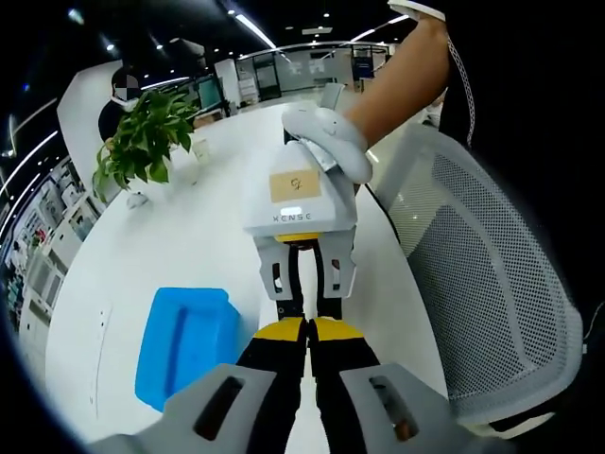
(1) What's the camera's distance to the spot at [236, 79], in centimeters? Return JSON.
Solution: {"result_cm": 473.4}
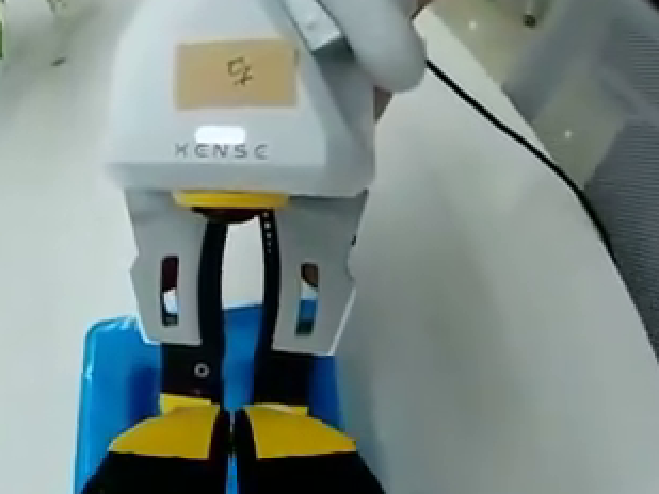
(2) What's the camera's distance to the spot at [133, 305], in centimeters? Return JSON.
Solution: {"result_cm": 27.3}
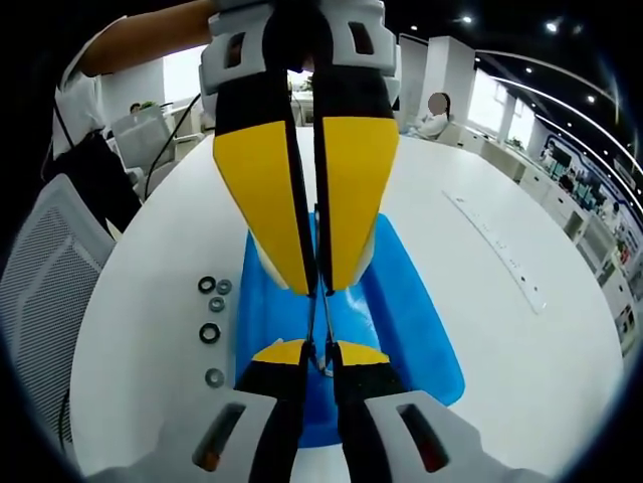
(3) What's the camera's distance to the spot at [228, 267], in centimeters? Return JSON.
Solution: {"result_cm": 20.0}
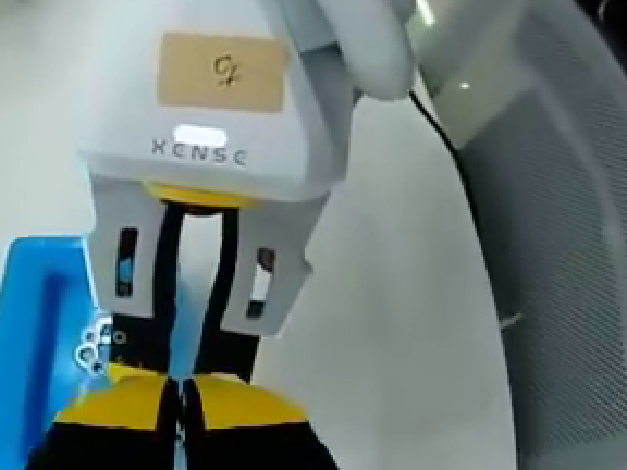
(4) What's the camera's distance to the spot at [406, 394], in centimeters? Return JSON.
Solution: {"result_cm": 30.9}
